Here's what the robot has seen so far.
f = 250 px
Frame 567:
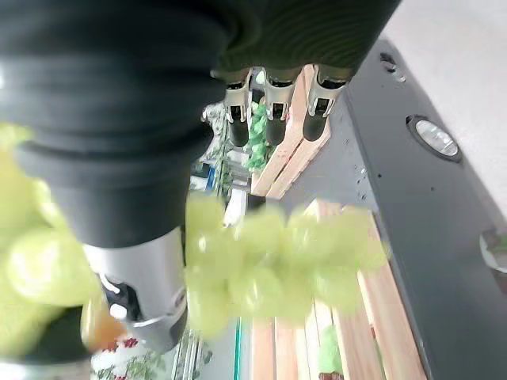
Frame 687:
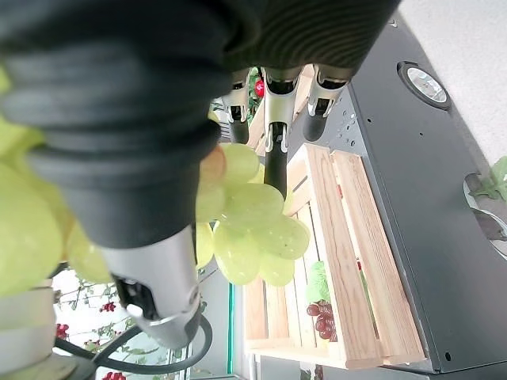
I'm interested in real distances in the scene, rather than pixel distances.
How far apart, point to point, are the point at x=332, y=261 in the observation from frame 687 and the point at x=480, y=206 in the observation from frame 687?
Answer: about 50.4 centimeters
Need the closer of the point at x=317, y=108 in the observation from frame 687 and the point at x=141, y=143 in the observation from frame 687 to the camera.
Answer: the point at x=141, y=143 in the observation from frame 687
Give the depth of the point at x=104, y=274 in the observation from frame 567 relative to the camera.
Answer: about 7.1 centimeters
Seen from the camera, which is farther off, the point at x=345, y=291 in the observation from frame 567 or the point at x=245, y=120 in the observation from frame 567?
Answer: the point at x=245, y=120 in the observation from frame 567
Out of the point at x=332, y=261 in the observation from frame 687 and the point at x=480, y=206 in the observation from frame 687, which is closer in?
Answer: the point at x=332, y=261 in the observation from frame 687
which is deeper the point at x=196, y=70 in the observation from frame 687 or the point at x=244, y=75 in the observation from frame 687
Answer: the point at x=244, y=75 in the observation from frame 687
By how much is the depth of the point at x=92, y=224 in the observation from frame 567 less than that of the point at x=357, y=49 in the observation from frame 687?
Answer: 2.6 centimeters
